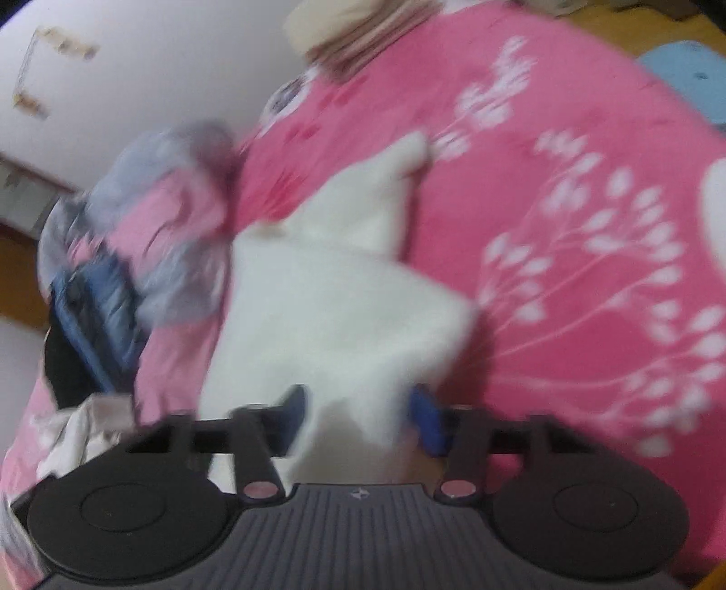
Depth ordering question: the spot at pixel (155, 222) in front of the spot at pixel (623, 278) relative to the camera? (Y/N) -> N
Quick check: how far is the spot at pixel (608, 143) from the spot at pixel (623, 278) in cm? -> About 10.3 centimeters
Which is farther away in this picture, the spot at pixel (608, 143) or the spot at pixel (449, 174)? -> The spot at pixel (449, 174)
